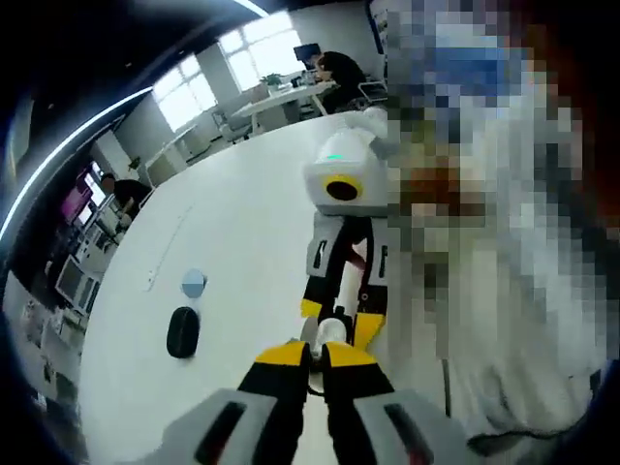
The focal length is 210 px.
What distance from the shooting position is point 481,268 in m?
0.207

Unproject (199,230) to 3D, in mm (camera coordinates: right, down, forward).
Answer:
(-287, -39, 451)

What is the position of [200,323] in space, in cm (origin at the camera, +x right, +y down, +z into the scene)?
(-19.0, 12.9, 28.4)

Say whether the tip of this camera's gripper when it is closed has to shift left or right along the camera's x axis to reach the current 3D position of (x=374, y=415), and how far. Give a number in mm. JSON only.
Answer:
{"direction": "right", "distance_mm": 21}

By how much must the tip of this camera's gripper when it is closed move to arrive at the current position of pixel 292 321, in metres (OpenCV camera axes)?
(-0.026, 0.047, 0.126)

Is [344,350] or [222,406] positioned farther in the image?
[344,350]

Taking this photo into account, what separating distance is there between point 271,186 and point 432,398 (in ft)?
1.618

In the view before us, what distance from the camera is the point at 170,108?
10.154 ft

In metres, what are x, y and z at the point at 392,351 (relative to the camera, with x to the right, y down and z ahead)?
(0.087, 0.117, 0.193)

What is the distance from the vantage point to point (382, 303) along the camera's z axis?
0.146m

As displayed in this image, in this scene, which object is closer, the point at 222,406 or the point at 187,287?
the point at 222,406

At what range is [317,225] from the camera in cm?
19.2

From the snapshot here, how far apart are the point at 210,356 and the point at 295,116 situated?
137.98 inches

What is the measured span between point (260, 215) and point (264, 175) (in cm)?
16.3

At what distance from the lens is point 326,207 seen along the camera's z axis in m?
0.173

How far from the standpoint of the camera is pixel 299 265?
0.300m

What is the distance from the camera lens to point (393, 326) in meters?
0.210

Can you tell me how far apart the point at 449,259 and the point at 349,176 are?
0.662 feet

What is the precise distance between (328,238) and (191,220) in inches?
18.91

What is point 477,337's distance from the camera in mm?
163

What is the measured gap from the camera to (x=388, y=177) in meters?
0.129

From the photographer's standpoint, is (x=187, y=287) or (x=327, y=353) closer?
(x=327, y=353)

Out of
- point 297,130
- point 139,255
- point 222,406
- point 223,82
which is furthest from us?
point 223,82

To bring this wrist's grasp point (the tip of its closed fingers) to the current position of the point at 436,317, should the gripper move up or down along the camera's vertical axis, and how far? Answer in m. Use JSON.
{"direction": "down", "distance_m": 0.033}

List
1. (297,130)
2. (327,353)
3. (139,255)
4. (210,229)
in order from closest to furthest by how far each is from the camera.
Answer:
(327,353) < (210,229) < (139,255) < (297,130)

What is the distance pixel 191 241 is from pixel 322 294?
0.406 metres

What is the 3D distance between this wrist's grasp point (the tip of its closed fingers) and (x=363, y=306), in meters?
0.049
